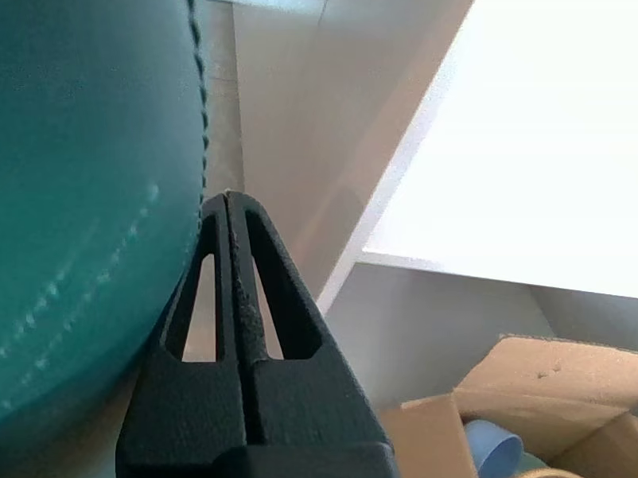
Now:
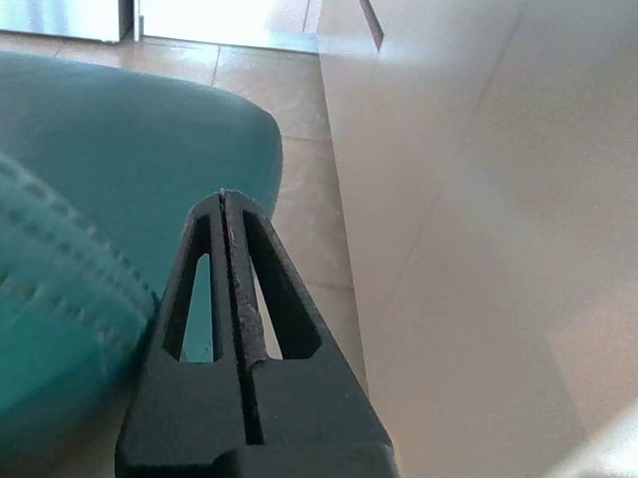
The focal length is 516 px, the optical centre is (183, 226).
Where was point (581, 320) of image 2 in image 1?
[360, 154]
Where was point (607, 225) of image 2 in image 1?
[376, 87]
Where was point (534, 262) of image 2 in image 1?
[343, 126]
